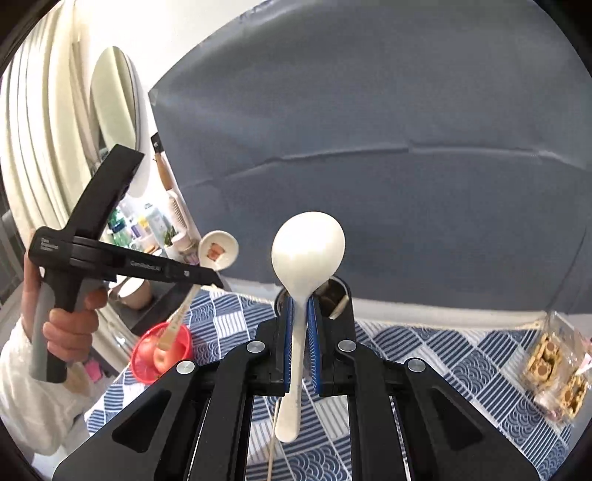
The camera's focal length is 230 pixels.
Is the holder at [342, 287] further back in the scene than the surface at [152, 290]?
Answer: no
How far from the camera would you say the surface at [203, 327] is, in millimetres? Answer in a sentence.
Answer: Relative to the camera, the surface at [203, 327] sits at a depth of 507 millimetres.
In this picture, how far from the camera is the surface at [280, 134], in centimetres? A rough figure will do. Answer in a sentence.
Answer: Relative to the camera, the surface at [280, 134] sits at a depth of 34 centimetres.
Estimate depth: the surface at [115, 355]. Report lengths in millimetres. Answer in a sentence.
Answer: The estimated depth of the surface at [115, 355] from the camera is 808 millimetres.
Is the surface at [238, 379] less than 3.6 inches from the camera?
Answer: yes
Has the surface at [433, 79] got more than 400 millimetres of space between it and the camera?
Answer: no
